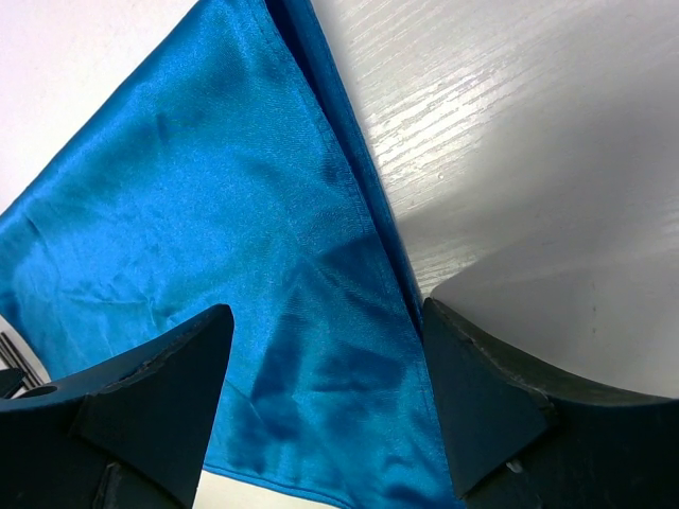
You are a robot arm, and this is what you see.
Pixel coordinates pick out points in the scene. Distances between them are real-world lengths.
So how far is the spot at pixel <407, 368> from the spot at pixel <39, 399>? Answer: Somewhere around 12.2 cm.
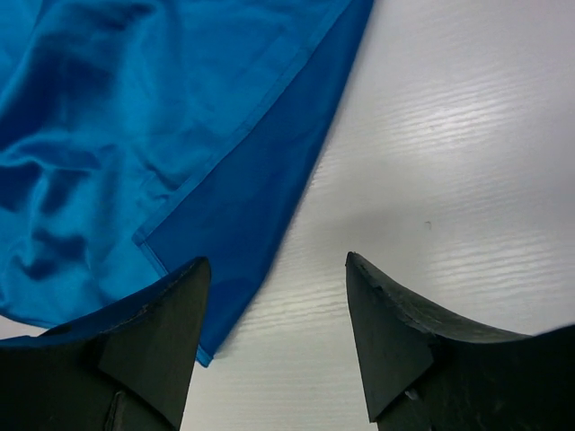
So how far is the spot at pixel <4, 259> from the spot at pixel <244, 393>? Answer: Somewhere around 23.4 cm.
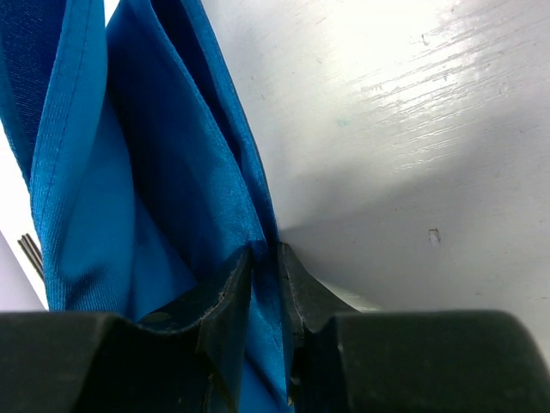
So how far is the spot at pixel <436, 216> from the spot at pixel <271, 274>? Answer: Somewhere around 7.3 cm.
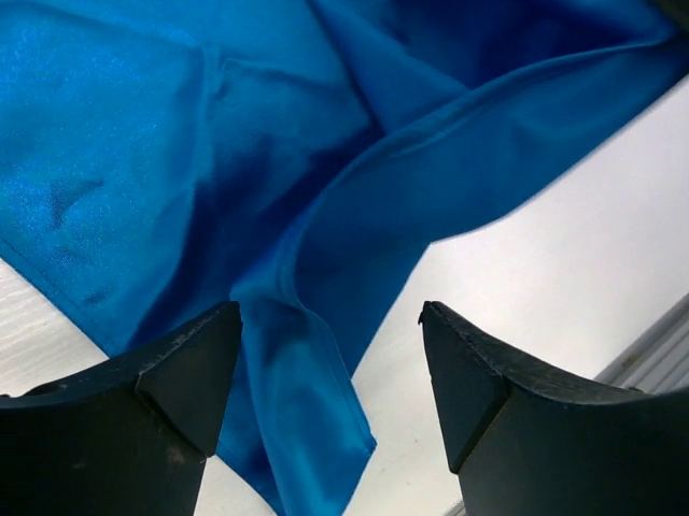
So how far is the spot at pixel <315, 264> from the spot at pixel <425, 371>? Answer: Somewhere around 12.7 cm.
